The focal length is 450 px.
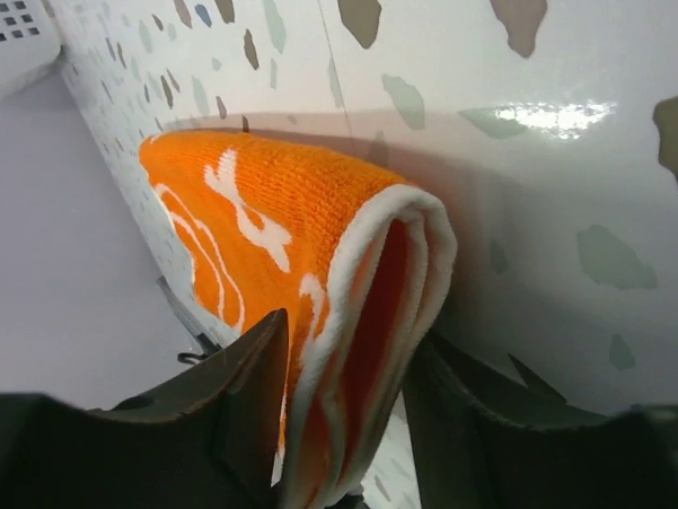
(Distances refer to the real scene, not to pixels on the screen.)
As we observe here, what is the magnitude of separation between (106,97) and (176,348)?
515mm

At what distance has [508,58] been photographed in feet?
0.256

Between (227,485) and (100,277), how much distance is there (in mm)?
714

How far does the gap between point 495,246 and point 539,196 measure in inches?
0.72

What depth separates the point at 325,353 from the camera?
4.11 inches

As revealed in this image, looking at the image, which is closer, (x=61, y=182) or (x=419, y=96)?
(x=419, y=96)

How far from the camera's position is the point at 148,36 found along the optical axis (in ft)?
0.750

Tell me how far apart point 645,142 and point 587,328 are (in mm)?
41

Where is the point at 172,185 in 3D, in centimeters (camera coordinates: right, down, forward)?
(-9.4, -3.9, 25.2)

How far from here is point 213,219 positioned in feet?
0.731

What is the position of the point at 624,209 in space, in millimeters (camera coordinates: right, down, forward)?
(48, -8, 73)

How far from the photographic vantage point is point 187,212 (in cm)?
26.2

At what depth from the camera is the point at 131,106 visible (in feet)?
1.095

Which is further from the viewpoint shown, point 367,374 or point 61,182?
point 61,182

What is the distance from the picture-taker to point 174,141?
22.0 cm

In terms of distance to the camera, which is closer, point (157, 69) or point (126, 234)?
point (157, 69)

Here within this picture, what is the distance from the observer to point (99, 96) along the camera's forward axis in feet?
1.374

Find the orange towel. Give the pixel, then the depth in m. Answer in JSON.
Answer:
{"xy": [299, 234], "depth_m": 0.128}
